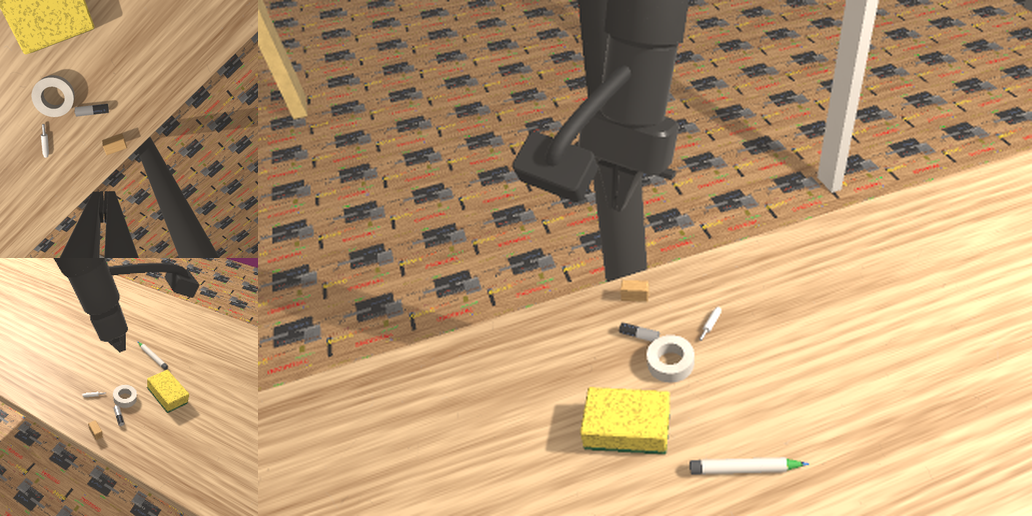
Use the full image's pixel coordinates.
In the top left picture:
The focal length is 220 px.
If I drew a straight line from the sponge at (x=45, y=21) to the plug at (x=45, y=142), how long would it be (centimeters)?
Straight line: 17.3 cm.
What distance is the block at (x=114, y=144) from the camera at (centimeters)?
Close to 34.7 cm.
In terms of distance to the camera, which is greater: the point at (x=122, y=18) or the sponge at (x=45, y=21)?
the point at (x=122, y=18)
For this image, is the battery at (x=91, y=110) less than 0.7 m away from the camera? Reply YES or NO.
YES
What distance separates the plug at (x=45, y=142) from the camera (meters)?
It's about 0.343 m away.
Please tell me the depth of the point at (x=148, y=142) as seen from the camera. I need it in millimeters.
1044 mm or so.
